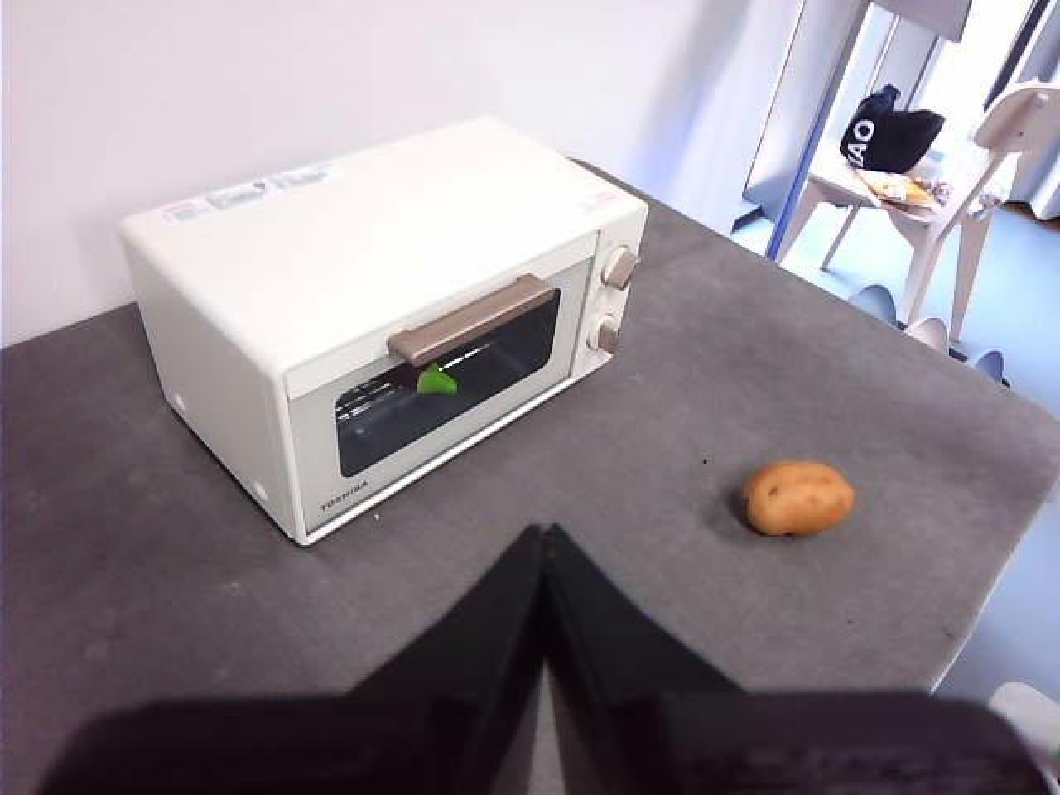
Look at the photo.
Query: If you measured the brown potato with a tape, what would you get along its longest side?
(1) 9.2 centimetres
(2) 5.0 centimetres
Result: 1
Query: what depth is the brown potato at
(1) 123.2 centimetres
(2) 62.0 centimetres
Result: 2
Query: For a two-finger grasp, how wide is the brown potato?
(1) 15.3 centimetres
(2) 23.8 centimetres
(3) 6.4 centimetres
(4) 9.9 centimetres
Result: 3
